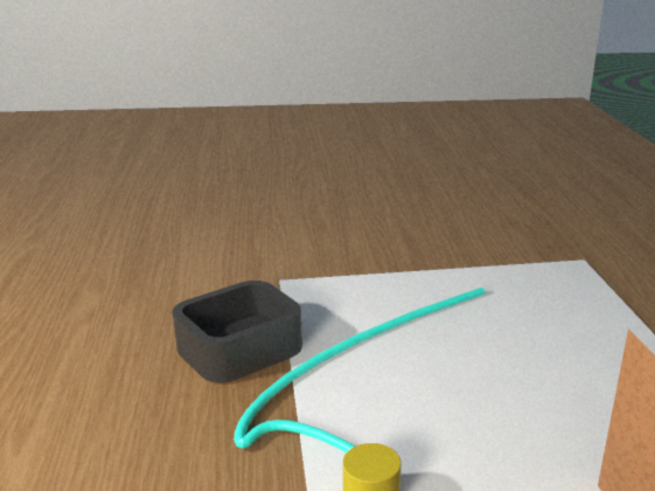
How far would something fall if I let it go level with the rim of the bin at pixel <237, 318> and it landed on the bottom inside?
3 cm
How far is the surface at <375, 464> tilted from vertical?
90 degrees
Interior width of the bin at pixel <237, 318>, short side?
6 cm
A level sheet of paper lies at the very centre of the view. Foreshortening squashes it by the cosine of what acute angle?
65 degrees
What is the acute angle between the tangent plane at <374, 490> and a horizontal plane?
90 degrees
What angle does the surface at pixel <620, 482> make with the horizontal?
90 degrees
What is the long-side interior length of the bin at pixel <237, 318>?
7 cm
